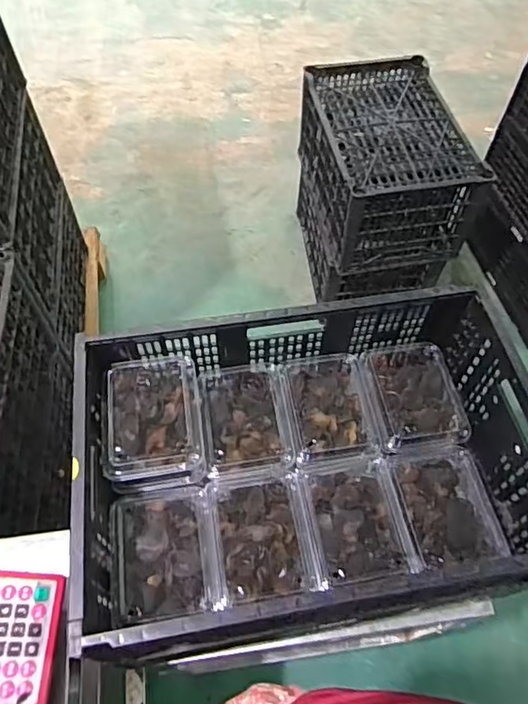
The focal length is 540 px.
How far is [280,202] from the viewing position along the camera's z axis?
6.705 feet

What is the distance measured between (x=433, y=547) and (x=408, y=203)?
913 mm

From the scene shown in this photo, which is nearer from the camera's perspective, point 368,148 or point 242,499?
point 242,499

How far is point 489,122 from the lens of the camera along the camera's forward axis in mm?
2344

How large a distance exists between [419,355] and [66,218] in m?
1.098

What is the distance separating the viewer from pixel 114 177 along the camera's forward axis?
6.822 ft

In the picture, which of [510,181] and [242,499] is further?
[510,181]

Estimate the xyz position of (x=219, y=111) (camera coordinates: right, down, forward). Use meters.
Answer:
(-0.191, -1.033, 2.320)

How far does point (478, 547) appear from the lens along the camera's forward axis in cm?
70.5

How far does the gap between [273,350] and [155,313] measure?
1084 mm

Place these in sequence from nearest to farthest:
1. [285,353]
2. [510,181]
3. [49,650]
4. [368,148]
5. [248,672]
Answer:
[49,650], [285,353], [248,672], [368,148], [510,181]

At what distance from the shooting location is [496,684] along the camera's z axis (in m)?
1.166

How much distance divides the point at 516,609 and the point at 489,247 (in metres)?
1.081

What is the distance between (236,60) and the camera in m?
2.519

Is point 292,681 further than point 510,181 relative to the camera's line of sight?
No

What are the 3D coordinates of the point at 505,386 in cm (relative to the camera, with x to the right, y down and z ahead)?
(32.4, 4.6, 72.3)

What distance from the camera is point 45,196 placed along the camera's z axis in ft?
4.482

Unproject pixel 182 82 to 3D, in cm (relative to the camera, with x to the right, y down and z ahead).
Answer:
(-36.4, -120.5, 241.4)

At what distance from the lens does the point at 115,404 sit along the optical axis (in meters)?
0.736

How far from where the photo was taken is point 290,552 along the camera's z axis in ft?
2.292

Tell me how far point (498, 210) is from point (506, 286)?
23.9cm

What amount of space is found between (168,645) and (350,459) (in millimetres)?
340

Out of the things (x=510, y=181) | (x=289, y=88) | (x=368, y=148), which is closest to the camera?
(x=368, y=148)
